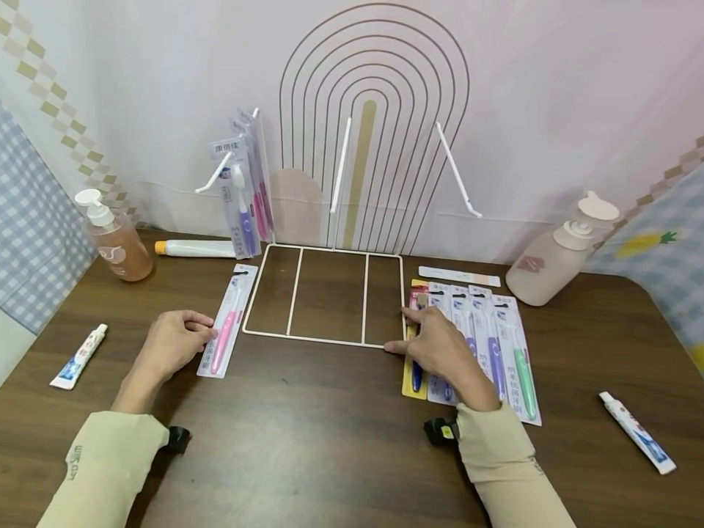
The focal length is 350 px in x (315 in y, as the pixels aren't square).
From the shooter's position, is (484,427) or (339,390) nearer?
(484,427)

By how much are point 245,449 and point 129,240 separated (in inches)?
14.93

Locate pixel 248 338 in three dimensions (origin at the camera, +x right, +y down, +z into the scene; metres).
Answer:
(-0.162, 0.130, 0.530)

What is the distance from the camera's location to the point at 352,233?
656 mm

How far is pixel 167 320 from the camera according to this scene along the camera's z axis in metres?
0.44

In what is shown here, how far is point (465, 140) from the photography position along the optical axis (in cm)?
50.0

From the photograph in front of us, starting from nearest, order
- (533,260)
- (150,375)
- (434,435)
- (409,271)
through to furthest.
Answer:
(150,375) → (434,435) → (533,260) → (409,271)

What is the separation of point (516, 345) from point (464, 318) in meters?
0.08

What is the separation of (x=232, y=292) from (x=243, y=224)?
0.17 meters

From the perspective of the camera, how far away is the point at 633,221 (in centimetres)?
60.8

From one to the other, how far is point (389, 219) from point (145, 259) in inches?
16.72

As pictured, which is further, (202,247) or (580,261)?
(202,247)

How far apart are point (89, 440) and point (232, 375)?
18.9 centimetres

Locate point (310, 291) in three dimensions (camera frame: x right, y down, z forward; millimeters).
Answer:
(-74, 52, 607)

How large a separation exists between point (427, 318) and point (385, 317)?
0.311 ft

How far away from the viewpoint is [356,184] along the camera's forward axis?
0.57 m

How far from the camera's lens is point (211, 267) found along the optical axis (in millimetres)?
612

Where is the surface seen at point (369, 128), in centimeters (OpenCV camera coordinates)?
(2.3, -20.8, 49.1)

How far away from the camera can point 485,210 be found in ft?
1.94

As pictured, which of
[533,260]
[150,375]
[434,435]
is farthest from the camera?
[533,260]

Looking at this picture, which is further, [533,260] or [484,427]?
[533,260]

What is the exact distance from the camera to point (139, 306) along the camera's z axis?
544 mm

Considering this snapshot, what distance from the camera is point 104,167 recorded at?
516 mm
